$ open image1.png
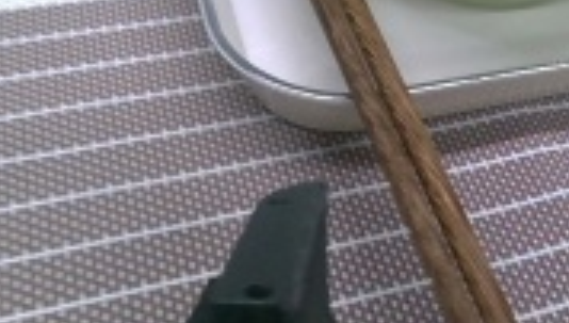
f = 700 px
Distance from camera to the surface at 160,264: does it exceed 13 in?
Nope.
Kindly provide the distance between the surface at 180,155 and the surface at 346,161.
Going straight from the surface at 180,155 to the surface at 346,161 covers 1.5 in.
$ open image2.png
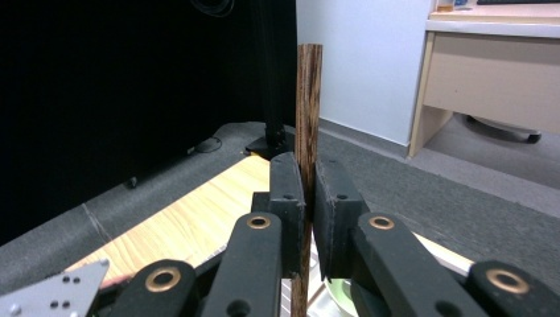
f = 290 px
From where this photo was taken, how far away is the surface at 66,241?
The surface at 66,241 lies at roughly 52.8 in from the camera.
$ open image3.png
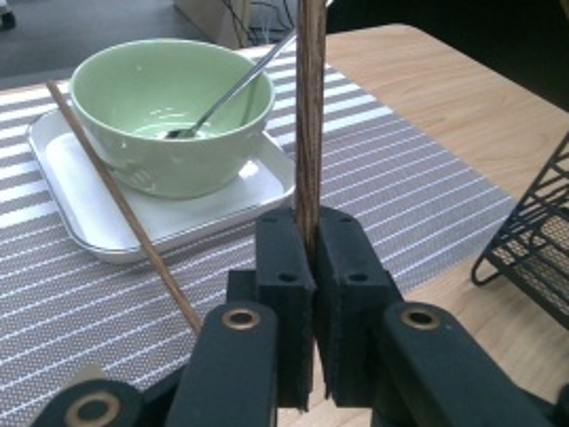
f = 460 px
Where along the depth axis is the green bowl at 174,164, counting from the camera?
The camera depth at the green bowl at 174,164 is 9.8 in.
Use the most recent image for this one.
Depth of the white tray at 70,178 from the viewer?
In camera coordinates, the white tray at 70,178 has a depth of 11.6 in.
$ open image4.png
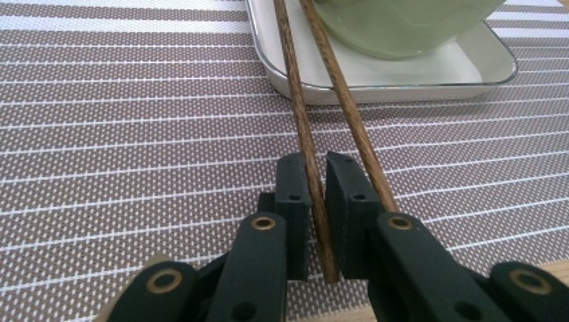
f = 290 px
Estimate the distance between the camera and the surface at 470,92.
The surface at 470,92 sits 6.1 in from the camera.
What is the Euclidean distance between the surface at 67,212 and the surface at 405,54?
The estimated distance from the surface at 405,54 to the surface at 67,212 is 6.9 in.
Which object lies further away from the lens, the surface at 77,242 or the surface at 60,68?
Of the two, the surface at 77,242 and the surface at 60,68, the farther is the surface at 60,68.
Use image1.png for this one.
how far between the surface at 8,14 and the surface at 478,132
Going straight from the surface at 8,14 to the surface at 478,132 covers 4.8 in.
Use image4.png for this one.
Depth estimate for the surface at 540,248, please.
The camera sees the surface at 540,248 at a depth of 5.0 in.
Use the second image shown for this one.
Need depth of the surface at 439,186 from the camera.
The camera depth at the surface at 439,186 is 54.4 in.
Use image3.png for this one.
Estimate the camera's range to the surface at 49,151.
Seen from the camera, the surface at 49,151 lies at a depth of 12.2 in.
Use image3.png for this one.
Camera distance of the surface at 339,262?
Along the camera's viewing axis, the surface at 339,262 is 3.3 in out.
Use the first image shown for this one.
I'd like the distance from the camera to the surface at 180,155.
The distance from the camera to the surface at 180,155 is 6.3 in.
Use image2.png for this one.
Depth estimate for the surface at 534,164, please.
The surface at 534,164 lies at roughly 56.3 in from the camera.
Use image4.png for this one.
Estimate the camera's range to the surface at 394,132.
The distance between the lens and the surface at 394,132 is 5.8 in.
